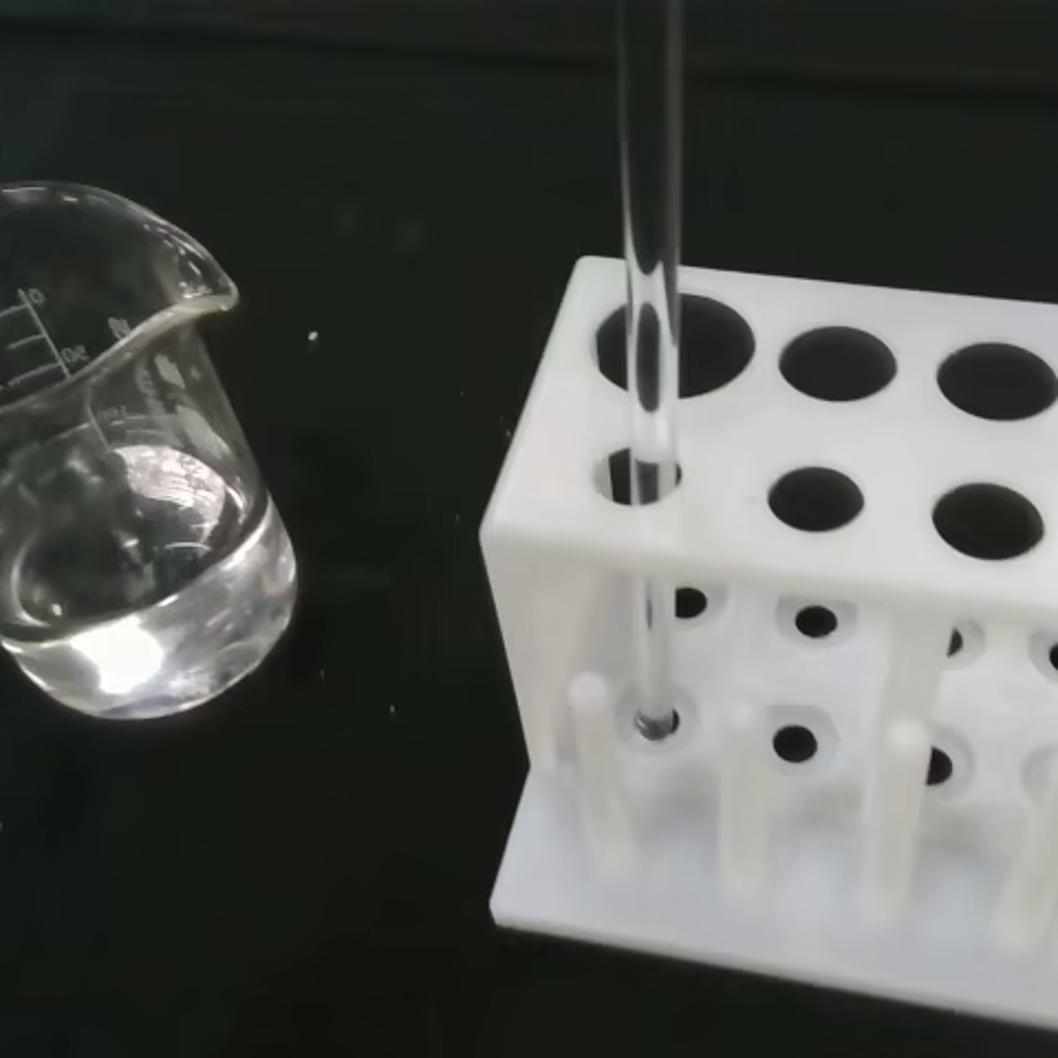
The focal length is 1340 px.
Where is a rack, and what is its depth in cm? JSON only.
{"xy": [937, 578], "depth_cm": 21.1}
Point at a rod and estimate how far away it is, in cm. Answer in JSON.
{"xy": [646, 331], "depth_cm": 20.6}
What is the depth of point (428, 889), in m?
0.277
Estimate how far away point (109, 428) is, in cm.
26.6
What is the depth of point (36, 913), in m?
0.276
